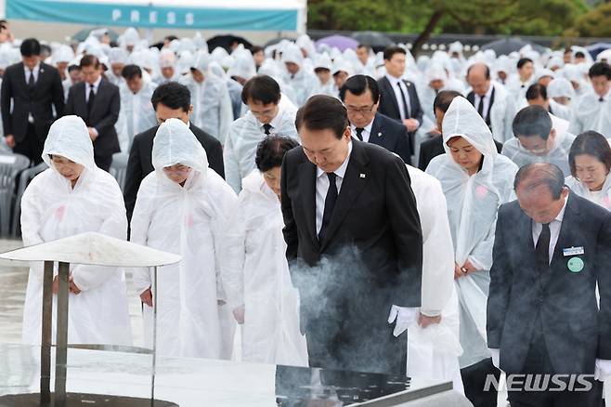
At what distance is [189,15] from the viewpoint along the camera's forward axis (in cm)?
3757

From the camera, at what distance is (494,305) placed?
8.03 m

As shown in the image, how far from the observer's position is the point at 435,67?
24.1 metres

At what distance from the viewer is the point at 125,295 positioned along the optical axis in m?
10.3

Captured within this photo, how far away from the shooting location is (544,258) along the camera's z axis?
777cm

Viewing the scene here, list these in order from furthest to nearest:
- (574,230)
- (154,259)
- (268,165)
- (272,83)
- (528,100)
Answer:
(528,100), (272,83), (268,165), (574,230), (154,259)

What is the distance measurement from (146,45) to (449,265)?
2779 cm

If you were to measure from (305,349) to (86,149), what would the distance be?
4.67 ft

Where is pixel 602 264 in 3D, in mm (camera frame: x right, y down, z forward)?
(1089, 223, 7671)

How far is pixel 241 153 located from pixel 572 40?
45643mm

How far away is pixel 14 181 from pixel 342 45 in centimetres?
2734

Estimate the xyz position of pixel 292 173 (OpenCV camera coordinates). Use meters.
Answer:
(-0.05, -0.11, 7.87)

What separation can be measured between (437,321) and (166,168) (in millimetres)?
1856

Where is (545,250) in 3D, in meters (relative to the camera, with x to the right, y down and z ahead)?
(0.89, 0.17, 7.77)

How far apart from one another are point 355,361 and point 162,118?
400 centimetres

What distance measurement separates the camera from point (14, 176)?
19.7 metres

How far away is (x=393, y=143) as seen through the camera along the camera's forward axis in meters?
11.7

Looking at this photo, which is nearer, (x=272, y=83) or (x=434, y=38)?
(x=272, y=83)

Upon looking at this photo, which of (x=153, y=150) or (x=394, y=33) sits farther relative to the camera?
(x=394, y=33)

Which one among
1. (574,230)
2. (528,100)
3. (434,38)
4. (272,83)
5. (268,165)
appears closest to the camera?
(574,230)

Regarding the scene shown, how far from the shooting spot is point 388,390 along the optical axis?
6.14 metres

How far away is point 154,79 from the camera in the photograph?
91.9 feet

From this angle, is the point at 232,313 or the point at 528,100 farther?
the point at 528,100
